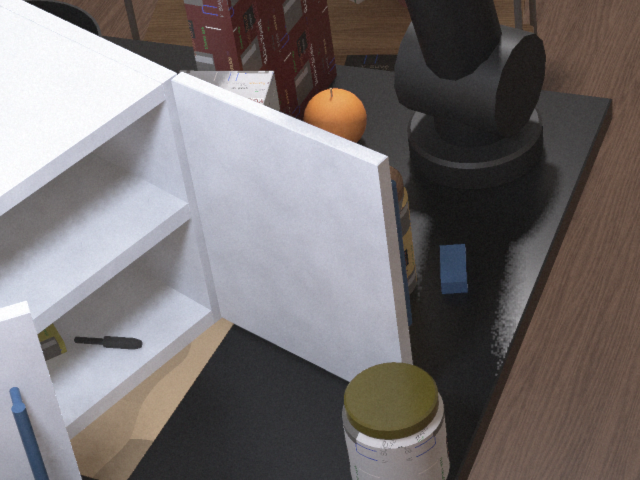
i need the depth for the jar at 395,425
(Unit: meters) The depth is 1.46 m.
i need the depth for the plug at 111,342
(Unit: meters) The depth is 1.67 m.
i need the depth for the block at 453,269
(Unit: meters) The depth is 1.71 m.
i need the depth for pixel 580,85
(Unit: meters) The depth is 3.02 m.
